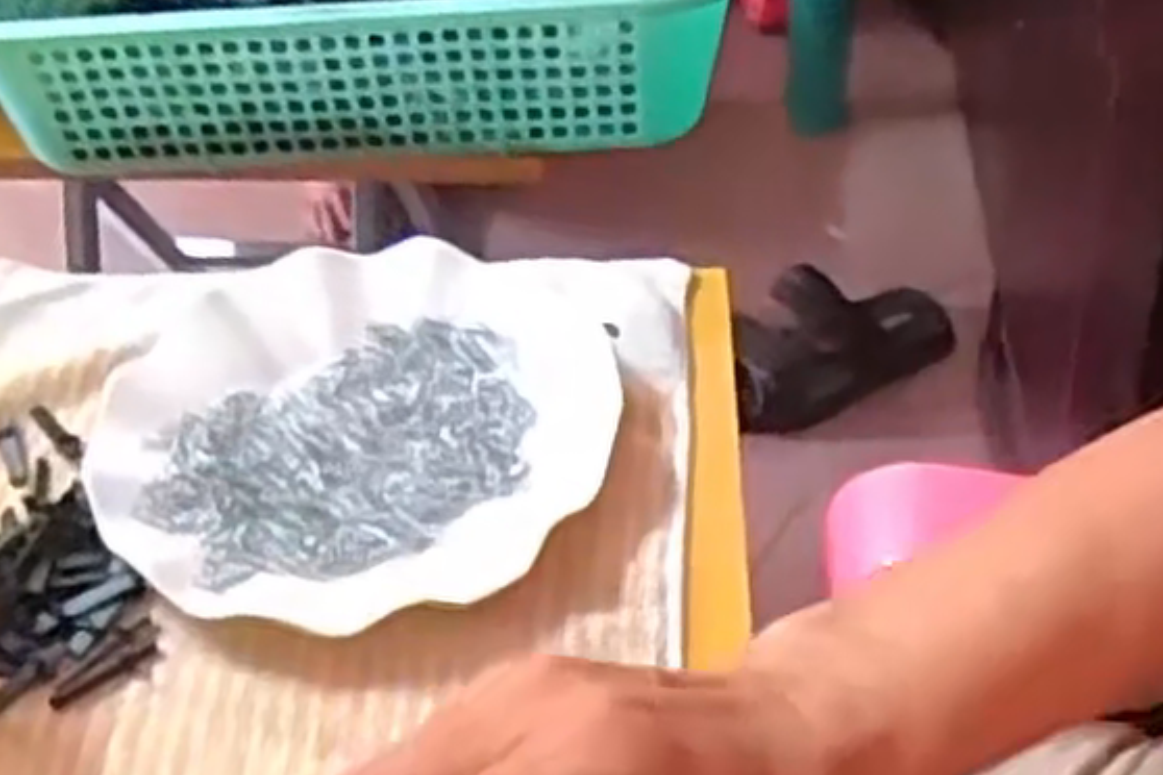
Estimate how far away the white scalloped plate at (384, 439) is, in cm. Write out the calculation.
Edges: (89, 436), (616, 436)
Real size ~ 19.0 cm
Apparent size = 616 - 89 = 527 px
Focal length ~ 1460 px
Distance = focal length * real size / apparent size = 1460 * 19.0 / 527 = 52.6 cm
